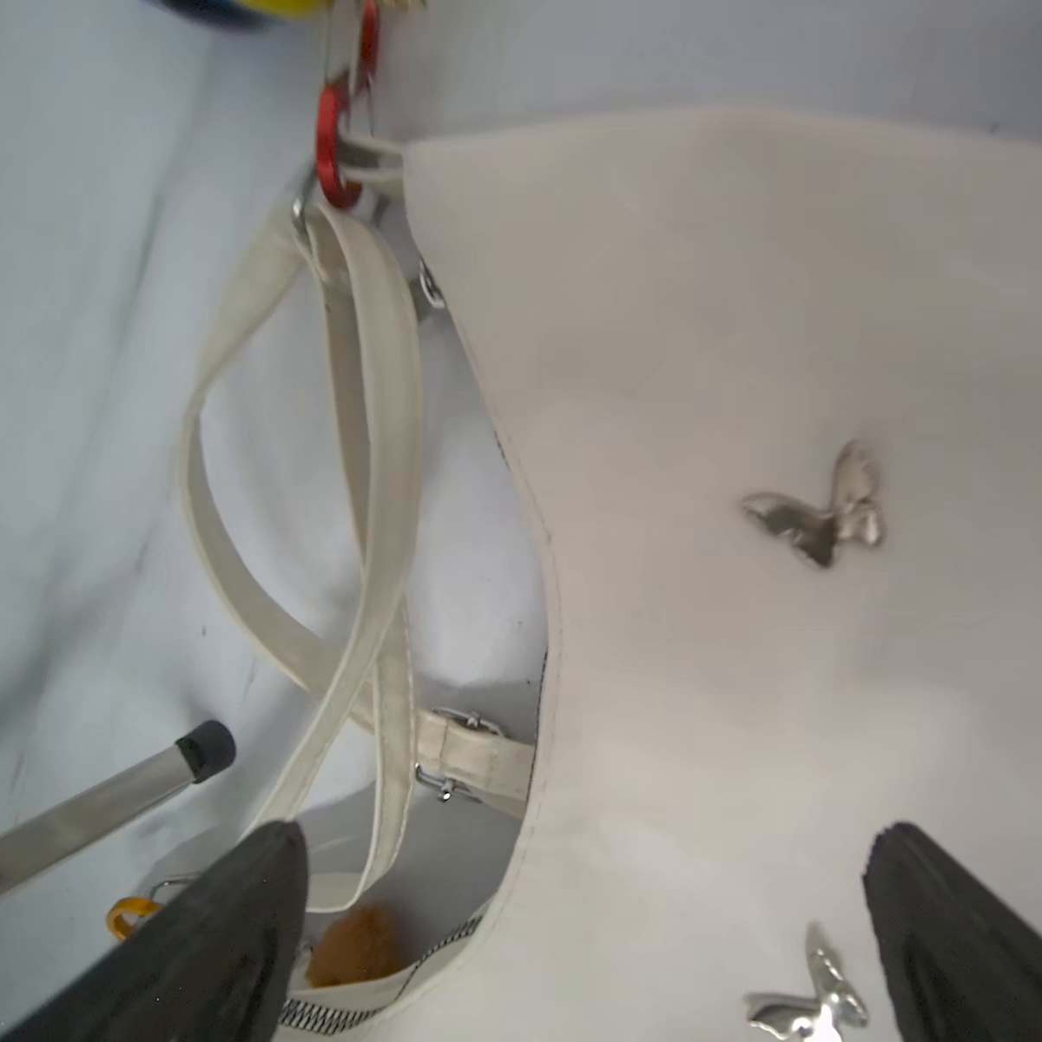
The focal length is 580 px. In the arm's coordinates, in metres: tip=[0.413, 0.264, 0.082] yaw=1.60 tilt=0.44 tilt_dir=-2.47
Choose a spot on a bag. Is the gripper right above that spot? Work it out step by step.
Bag: pixel (735, 269)
Going straight down, the gripper lands at: (646, 720)
Offset right in the image ≈ 0.018 m
Offset up in the image ≈ 0.099 m
Image right, in the arm's axes = (cos(yaw), sin(yaw)) = (cos(1.60), sin(1.60)) = (-0.029, 1.000)
Image up, in the arm's axes = (-sin(yaw), cos(yaw)) = (-1.000, -0.029)
Move = offset right * image right + offset up * image up = 0.018 * (-0.029, 1.000) + 0.099 * (-1.000, -0.029) = (-0.100, 0.015) m
New position = tip + move = (0.413, 0.264) + (-0.100, 0.015) = (0.313, 0.279) m
Distance to move = sqrt((-0.100)^2 + 0.015^2) = 0.101 m
Lined up (within 0.02 m)? 0.101 >= 0.02, so no
